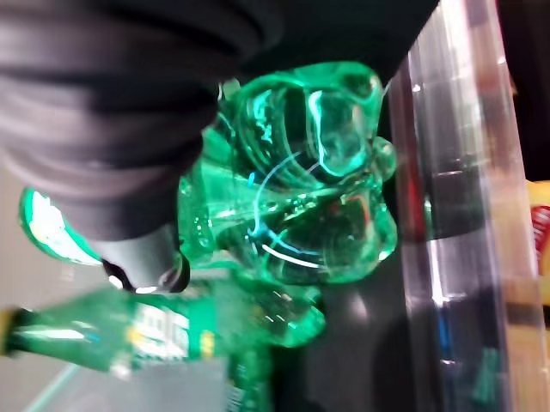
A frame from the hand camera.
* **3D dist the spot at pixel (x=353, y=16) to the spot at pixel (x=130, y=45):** 5 inches
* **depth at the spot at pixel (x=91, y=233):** 3 inches
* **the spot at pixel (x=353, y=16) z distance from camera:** 5 inches
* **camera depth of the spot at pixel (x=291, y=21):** 5 inches
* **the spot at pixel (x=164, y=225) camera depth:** 3 inches
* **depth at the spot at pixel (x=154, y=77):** 2 inches
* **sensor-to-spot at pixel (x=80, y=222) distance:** 3 inches
